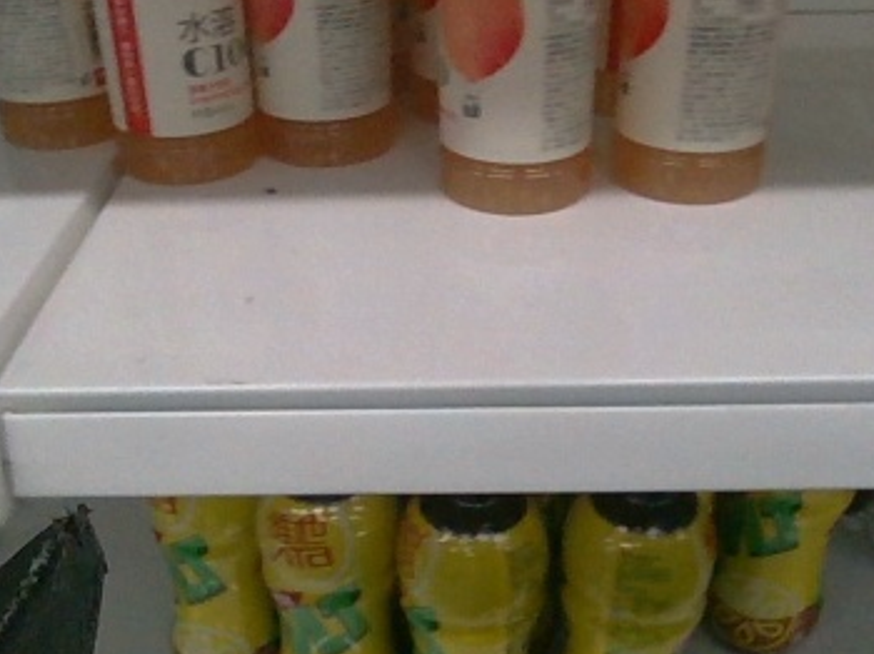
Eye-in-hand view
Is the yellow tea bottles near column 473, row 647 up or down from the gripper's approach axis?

Down.

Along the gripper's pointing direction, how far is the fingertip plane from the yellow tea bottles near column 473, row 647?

23.5 centimetres.

